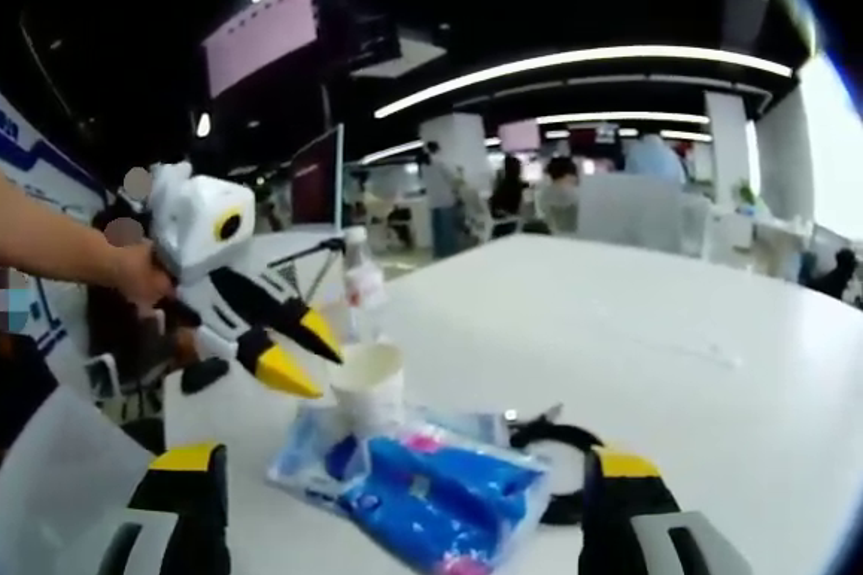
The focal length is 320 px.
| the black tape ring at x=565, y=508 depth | 18 cm |
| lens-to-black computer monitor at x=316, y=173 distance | 70 cm |
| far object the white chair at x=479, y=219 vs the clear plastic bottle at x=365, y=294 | the white chair |
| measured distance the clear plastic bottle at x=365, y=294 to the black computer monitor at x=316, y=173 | 43 cm |
